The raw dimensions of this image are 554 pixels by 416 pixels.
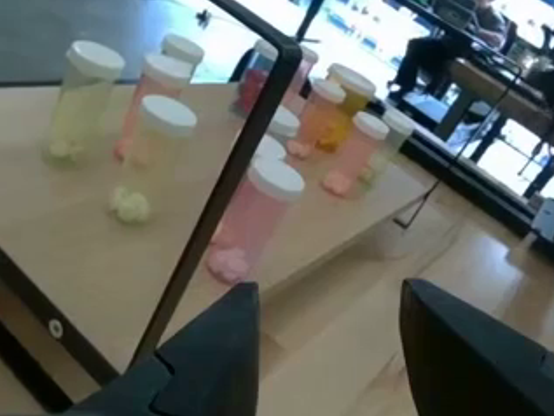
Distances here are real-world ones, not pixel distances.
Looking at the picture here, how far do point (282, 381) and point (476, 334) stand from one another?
24.6cm

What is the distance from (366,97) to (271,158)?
0.22m

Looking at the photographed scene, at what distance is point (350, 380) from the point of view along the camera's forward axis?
33.8 cm

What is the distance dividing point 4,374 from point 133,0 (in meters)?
3.77

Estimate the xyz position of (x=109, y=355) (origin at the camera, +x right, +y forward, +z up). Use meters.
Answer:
(-0.064, 0.215, -0.056)

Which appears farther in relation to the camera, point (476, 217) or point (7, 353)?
point (476, 217)

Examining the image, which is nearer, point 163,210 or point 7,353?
point 7,353

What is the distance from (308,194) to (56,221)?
193mm

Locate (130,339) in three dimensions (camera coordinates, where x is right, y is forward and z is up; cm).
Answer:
(-5.9, 22.6, -5.3)

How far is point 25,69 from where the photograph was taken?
7.360 ft

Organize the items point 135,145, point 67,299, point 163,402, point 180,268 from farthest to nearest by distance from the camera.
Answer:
1. point 135,145
2. point 67,299
3. point 180,268
4. point 163,402

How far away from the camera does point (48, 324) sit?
0.751 feet

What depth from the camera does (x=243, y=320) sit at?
87 millimetres

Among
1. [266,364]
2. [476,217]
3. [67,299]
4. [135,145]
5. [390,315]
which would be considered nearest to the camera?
[67,299]

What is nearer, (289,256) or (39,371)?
(39,371)

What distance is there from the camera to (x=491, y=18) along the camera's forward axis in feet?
9.90

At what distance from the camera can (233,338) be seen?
0.08 metres

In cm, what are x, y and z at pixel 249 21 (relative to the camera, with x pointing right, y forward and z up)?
(-0.8, 15.9, 5.2)

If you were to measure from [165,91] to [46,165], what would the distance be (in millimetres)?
74

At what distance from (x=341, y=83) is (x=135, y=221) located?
23.9 cm

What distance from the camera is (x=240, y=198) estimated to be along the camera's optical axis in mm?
270

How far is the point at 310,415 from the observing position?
30.1 centimetres

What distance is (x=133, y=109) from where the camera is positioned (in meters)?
0.32
